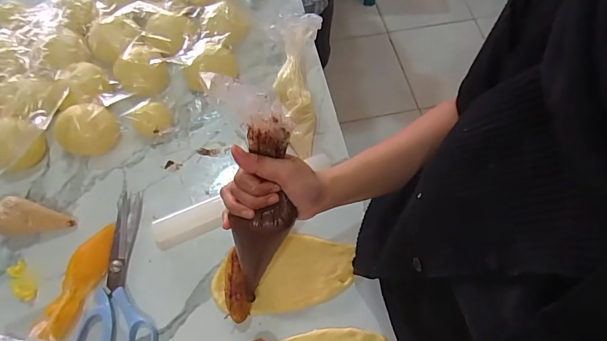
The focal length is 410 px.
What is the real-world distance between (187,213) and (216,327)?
0.132 metres

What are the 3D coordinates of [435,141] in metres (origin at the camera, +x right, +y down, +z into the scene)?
(0.133, -0.029, 0.414)

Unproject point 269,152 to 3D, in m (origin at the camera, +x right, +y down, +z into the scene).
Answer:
(-0.030, -0.016, 0.359)

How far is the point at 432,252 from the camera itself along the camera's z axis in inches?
11.99

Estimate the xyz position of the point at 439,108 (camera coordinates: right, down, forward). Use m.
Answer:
(0.145, -0.066, 0.437)

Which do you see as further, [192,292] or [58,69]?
[58,69]

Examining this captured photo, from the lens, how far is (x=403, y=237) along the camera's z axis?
1.106ft

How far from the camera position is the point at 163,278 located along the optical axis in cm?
46.7

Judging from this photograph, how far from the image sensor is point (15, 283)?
0.453 m

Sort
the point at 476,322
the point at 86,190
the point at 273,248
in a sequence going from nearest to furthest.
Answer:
the point at 476,322 < the point at 273,248 < the point at 86,190

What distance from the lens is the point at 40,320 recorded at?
1.408 ft

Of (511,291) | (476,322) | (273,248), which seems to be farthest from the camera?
(273,248)

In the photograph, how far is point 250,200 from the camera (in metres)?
0.368

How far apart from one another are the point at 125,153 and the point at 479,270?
445 mm

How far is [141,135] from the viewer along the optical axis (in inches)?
20.94

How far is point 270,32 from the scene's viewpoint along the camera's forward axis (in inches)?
23.62

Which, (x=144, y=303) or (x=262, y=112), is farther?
(x=144, y=303)

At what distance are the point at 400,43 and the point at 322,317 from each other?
5.197ft

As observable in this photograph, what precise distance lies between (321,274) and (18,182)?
0.393 m

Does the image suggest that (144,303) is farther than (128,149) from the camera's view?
No

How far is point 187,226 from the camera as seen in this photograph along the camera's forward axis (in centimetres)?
48.3

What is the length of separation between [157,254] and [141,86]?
0.737 ft

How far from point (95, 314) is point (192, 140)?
0.232 m
